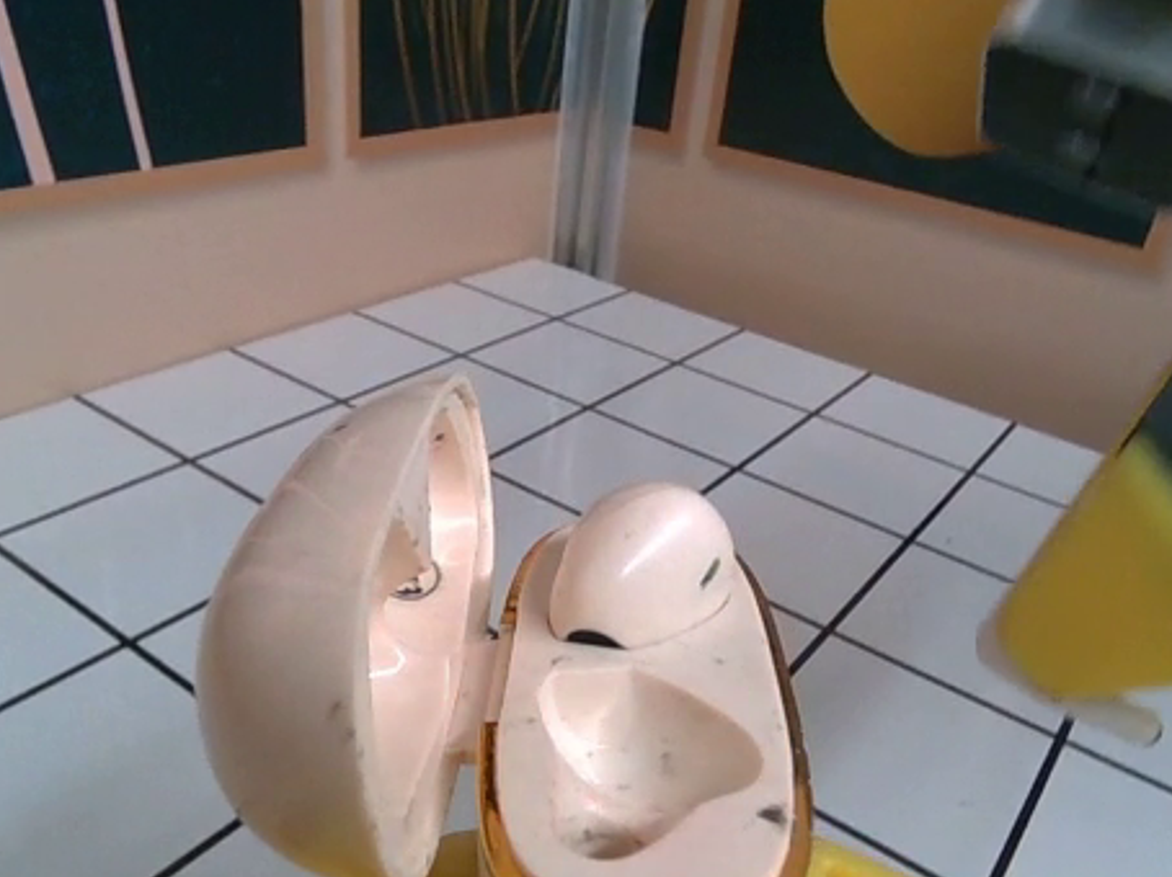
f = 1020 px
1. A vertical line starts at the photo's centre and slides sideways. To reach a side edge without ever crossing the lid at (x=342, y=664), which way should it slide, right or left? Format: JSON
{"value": "right"}
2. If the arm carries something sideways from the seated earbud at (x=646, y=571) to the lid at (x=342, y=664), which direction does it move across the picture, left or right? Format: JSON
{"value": "left"}
